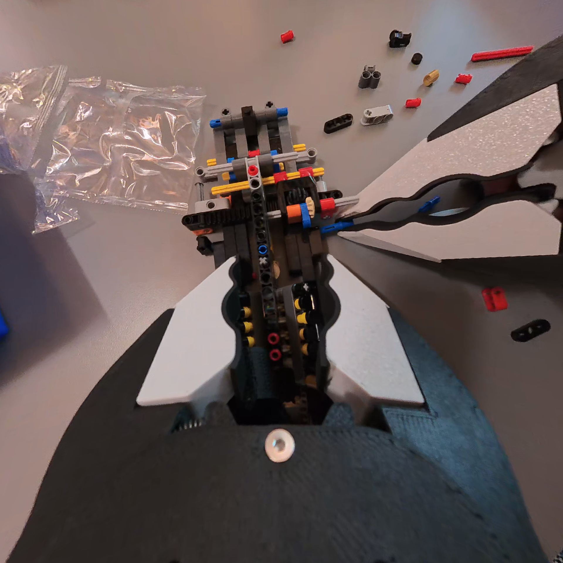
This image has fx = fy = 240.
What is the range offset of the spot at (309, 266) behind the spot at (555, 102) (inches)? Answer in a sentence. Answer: The extra depth of the spot at (309, 266) over the spot at (555, 102) is 2.6 inches.
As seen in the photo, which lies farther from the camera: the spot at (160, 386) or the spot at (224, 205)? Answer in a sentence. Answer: Out of the spot at (160, 386) and the spot at (224, 205), the one further from the camera is the spot at (224, 205).
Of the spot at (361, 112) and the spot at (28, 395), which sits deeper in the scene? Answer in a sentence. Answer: When the spot at (361, 112) and the spot at (28, 395) are compared by camera distance, the farther is the spot at (361, 112).
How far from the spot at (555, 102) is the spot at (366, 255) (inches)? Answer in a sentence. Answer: A straight line from the spot at (366, 255) to the spot at (555, 102) would be 3.9 inches long.
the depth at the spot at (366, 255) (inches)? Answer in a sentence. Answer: The spot at (366, 255) appears at a camera distance of 6.5 inches.
